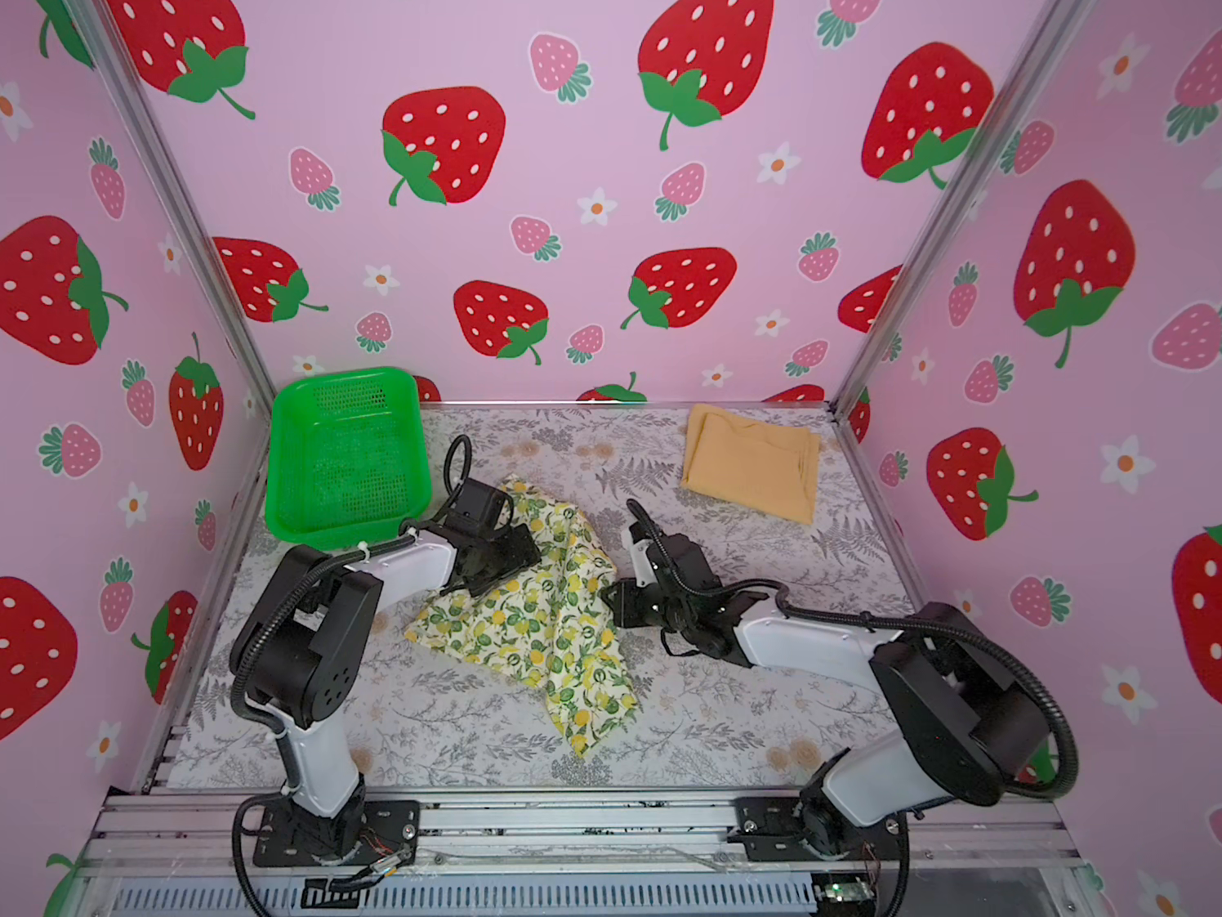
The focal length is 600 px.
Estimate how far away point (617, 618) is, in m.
0.813
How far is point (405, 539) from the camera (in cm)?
63.6
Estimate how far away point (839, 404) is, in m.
1.261
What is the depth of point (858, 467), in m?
1.207
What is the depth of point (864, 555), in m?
1.020
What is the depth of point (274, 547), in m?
1.028
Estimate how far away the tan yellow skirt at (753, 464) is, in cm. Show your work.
True size ≈ 25.2 cm
Edge pixels: (687, 445), (819, 482)
Size in the image = √((819 - 687)² + (482 - 445)²) = 137 px
Depth = focal length · true size / size in the image = 600 · 25.2 / 137 = 110.4 cm
